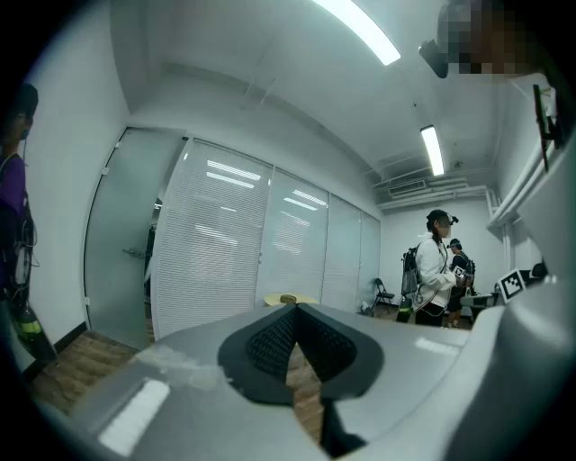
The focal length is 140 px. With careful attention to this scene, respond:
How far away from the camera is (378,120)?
1560 millimetres

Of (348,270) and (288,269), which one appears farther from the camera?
(348,270)

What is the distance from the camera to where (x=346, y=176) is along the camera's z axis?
101.85 inches

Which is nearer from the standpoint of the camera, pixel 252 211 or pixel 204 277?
pixel 204 277

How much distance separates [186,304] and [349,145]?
138.34 inches

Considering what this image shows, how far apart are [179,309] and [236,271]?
2.489ft

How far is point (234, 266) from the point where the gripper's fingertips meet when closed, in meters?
1.519

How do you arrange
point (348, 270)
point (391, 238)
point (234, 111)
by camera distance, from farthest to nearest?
point (391, 238) > point (348, 270) > point (234, 111)

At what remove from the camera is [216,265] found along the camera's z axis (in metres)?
1.335

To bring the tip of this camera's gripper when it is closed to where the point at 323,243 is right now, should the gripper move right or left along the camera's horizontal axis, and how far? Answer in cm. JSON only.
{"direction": "right", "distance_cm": 50.9}

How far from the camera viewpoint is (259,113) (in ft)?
5.323

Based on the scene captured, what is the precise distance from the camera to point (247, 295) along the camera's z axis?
148.6 centimetres

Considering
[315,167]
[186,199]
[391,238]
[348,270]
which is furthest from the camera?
[391,238]

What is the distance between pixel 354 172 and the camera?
2766 mm

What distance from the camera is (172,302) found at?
103.9 cm

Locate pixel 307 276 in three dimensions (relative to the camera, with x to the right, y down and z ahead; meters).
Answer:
(0.233, 0.671, 1.969)

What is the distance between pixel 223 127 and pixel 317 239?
2066 mm

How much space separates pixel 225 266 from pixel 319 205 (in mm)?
1652

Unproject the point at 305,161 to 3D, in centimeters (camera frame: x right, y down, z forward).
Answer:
(22.1, -113.4, 202.7)

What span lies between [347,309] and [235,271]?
93.64 inches

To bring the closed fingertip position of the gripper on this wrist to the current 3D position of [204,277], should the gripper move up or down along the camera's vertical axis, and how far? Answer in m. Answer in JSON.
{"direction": "down", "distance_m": 0.431}

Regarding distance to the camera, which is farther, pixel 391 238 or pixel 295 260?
pixel 391 238

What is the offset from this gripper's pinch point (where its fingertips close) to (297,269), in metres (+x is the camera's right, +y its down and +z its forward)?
(0.073, 0.481, 1.779)

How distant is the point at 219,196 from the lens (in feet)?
4.560

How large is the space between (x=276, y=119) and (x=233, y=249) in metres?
2.055

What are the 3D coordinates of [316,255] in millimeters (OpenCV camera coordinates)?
(384, 362, 2083)

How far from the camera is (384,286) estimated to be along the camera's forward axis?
3048 mm
